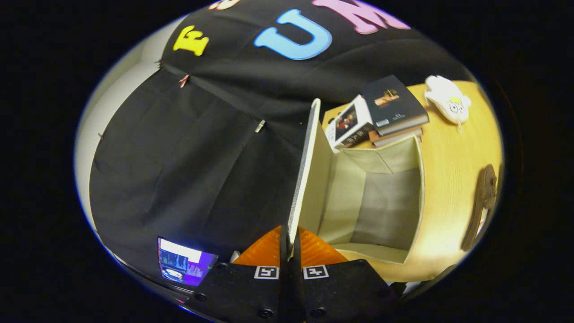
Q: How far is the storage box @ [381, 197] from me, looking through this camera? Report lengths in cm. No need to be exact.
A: 32
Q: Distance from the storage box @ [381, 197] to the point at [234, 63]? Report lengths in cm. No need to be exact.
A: 95
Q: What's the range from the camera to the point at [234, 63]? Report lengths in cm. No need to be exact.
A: 56
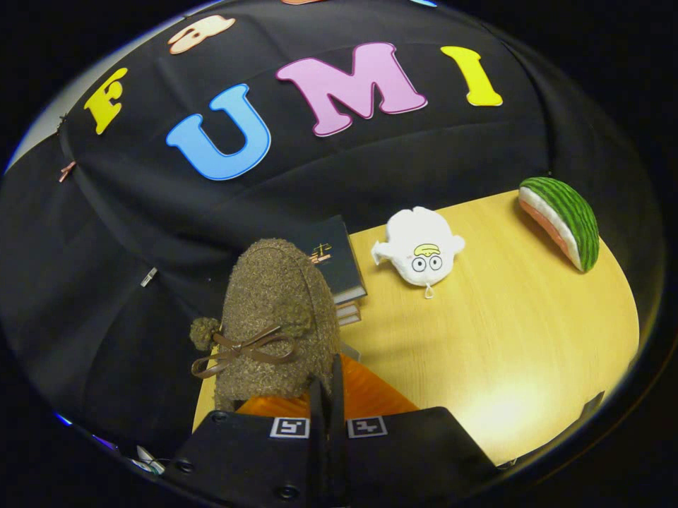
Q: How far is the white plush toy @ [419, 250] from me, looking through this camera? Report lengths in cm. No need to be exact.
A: 43
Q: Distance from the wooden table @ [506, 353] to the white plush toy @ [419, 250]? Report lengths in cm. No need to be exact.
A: 28
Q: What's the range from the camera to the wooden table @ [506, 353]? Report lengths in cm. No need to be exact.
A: 28
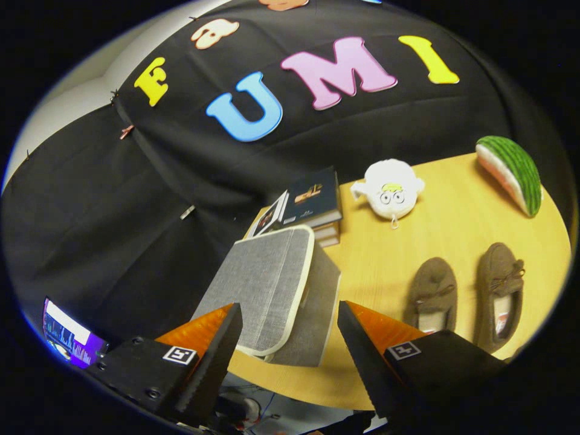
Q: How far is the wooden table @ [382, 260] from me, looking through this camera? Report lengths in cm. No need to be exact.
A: 40
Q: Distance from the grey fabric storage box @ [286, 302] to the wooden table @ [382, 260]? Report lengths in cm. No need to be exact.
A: 27
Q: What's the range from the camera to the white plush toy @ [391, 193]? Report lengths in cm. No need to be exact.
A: 43
